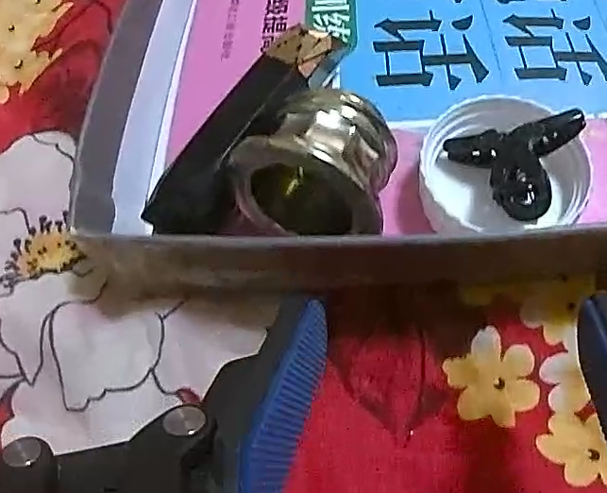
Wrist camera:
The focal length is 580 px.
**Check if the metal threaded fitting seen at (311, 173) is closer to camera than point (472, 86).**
yep

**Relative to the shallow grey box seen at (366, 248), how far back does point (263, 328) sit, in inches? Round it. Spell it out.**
one inch

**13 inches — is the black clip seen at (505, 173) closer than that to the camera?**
yep

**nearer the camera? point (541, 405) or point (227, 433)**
point (227, 433)

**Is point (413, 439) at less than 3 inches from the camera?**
nope

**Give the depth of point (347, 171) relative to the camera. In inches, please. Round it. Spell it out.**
five inches

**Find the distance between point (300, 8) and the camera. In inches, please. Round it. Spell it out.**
eight inches

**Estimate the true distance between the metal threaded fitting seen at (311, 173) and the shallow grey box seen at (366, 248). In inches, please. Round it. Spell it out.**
one inch

